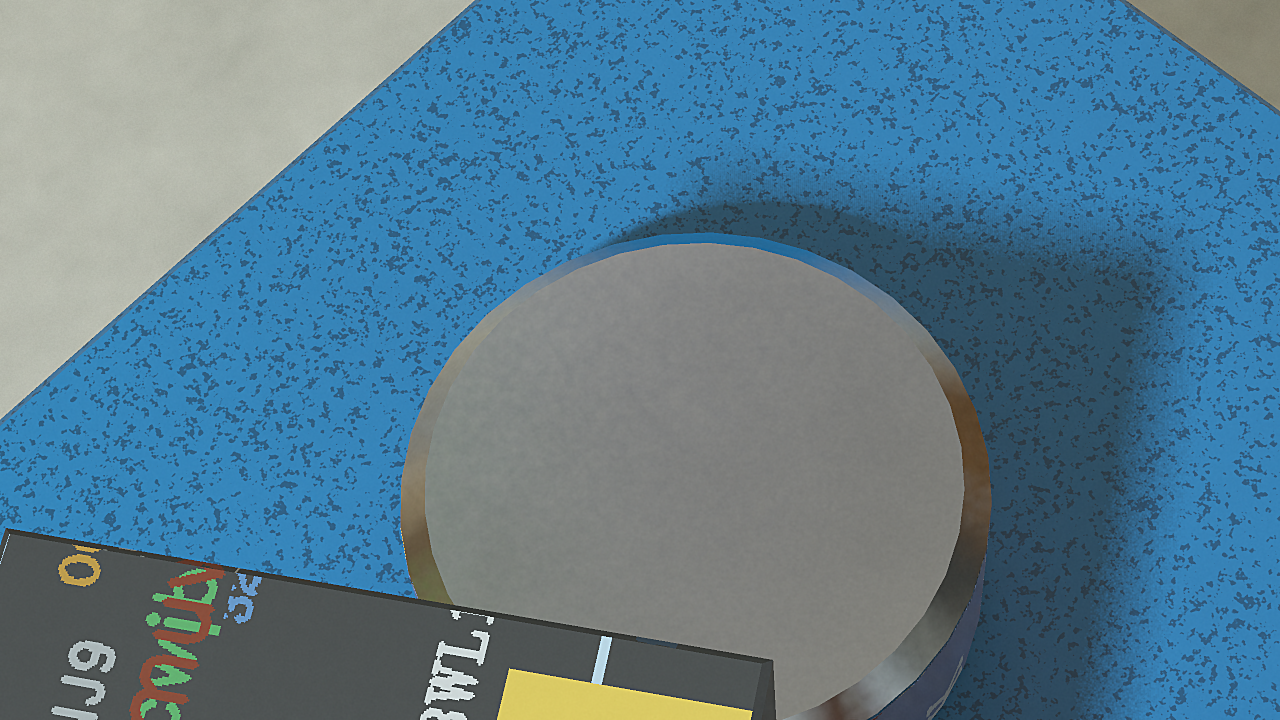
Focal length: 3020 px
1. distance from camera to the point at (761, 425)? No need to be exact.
433 mm
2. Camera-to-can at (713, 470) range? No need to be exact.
430 mm
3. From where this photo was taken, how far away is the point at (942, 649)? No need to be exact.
421 mm
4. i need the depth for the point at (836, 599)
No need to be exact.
420 mm
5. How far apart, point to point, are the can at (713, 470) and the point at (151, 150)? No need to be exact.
1131 mm
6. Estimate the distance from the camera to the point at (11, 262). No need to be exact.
1500 mm
